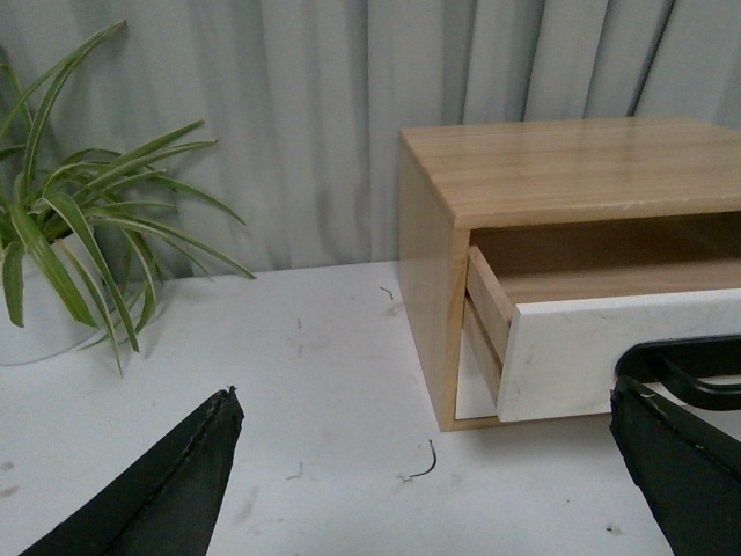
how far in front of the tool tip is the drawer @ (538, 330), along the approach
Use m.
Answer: 0.114
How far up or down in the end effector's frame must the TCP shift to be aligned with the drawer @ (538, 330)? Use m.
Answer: down: 0.068
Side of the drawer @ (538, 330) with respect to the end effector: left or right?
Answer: right
